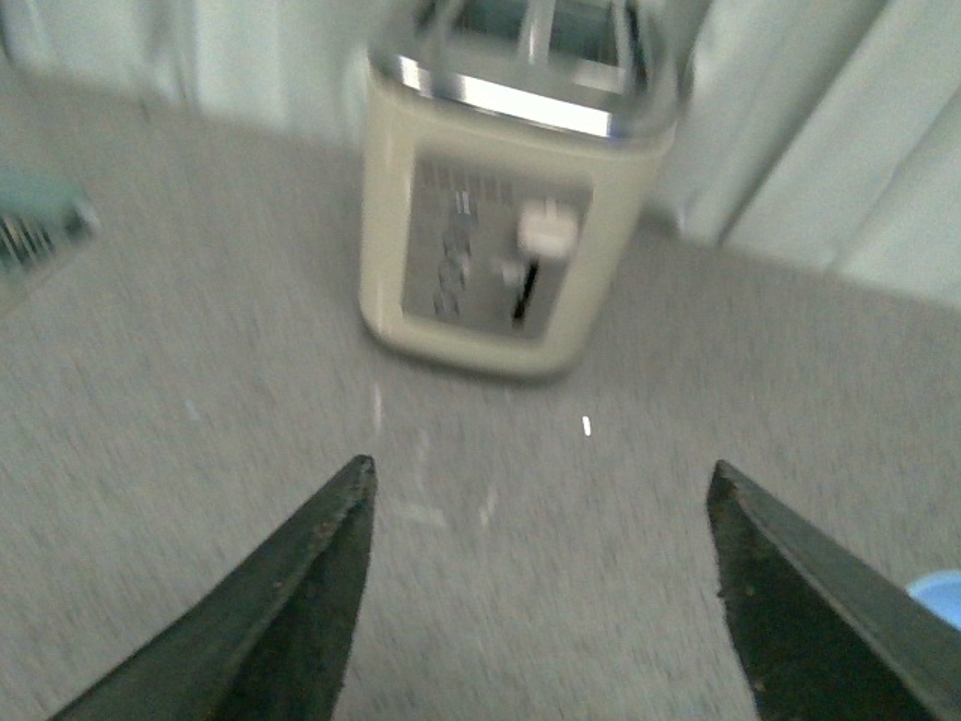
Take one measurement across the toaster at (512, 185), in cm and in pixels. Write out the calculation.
Physical size ≈ 14.4 cm
Opposite edges: (363, 180), (647, 190)
Apparent size = √((647 - 363)² + (190 - 180)²) = 284 px
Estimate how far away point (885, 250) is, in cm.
52.9
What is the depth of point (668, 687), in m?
0.29
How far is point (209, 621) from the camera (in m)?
0.07
